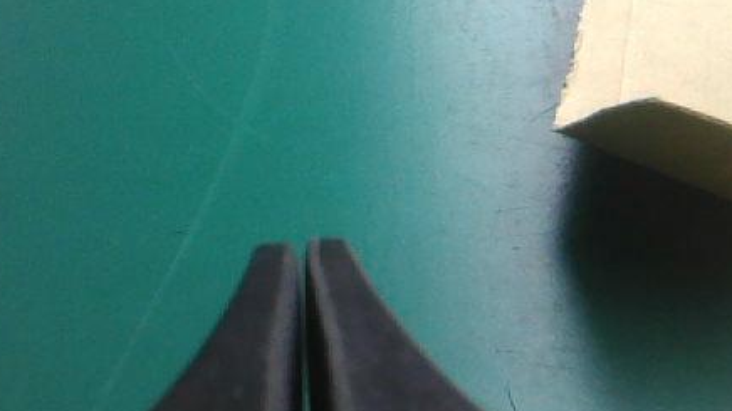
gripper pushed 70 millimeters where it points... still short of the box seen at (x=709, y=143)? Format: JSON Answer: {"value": true}
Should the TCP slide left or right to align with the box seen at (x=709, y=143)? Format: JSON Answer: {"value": "right"}
